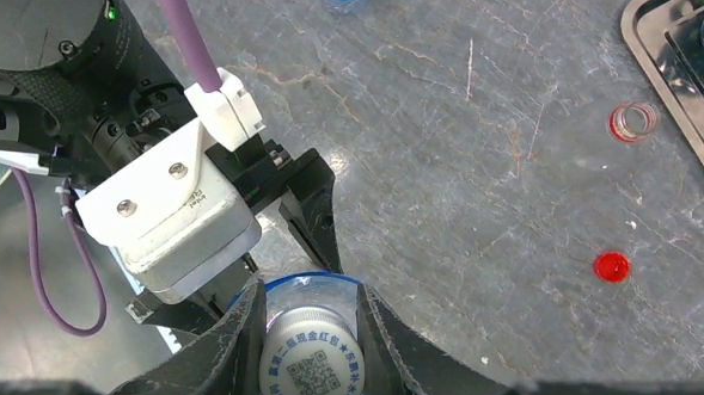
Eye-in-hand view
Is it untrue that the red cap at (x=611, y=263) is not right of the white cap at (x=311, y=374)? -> Yes.
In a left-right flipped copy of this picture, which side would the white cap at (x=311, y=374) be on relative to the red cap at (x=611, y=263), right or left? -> Right.
